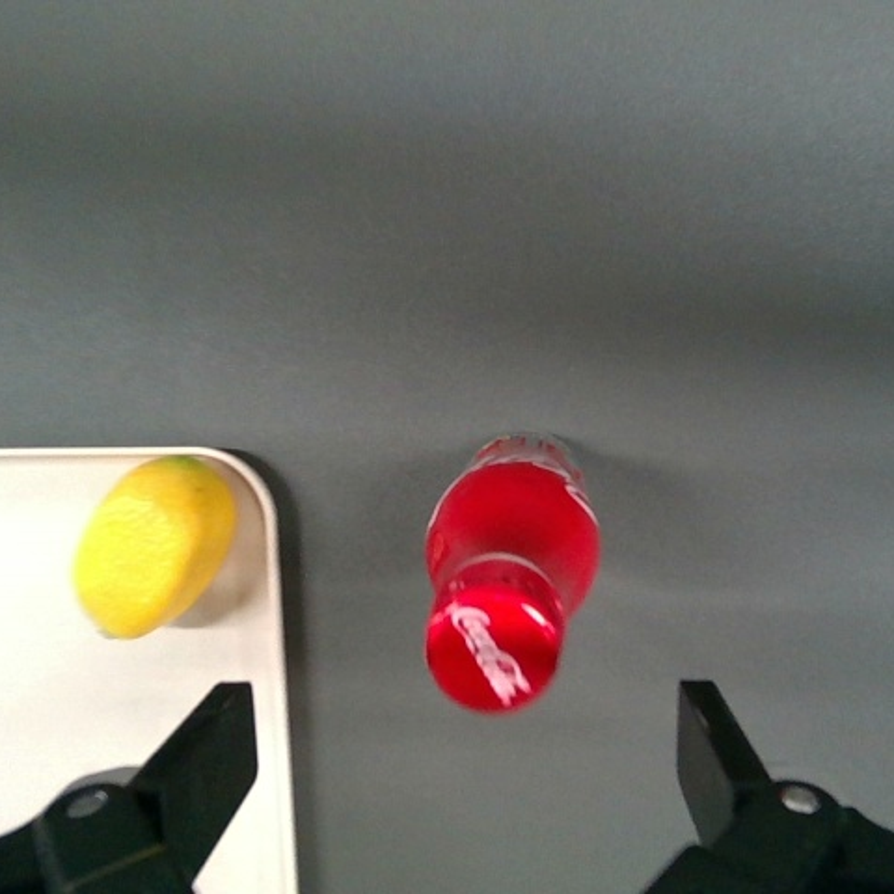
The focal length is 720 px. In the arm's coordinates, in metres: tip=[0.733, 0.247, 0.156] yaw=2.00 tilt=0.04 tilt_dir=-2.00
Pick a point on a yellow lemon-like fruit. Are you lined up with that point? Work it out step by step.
Yellow lemon-like fruit: pixel (157, 544)
Going straight down, the gripper lands at: (493, 532)
Offset right in the image: about -0.123 m
Offset up in the image: about 0.010 m
Image right, in the arm's axes = (cos(yaw), sin(yaw)) = (cos(2.00), sin(2.00)) = (-0.416, 0.909)
Image up, in the arm's axes = (-sin(yaw), cos(yaw)) = (-0.909, -0.416)
Move = offset right * image right + offset up * image up = -0.123 * (-0.416, 0.909) + 0.010 * (-0.909, -0.416) = (0.042, -0.116) m
Target = tip + move = (0.733, 0.247) + (0.042, -0.116) = (0.775, 0.131) m
Length of the move = sqrt(0.042^2 + (-0.116)^2) = 0.123 m
Lined up (within 0.02 m)? 0.123 >= 0.02, so no
